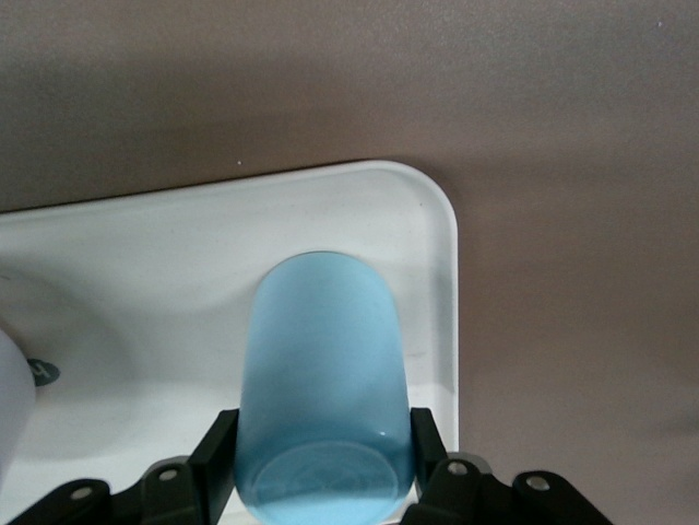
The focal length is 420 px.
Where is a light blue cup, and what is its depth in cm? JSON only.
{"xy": [323, 388], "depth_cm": 13.0}
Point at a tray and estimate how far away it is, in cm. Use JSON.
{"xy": [218, 241], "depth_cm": 17.7}
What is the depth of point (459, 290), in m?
0.202
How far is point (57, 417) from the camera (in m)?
0.209
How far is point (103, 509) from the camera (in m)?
0.104
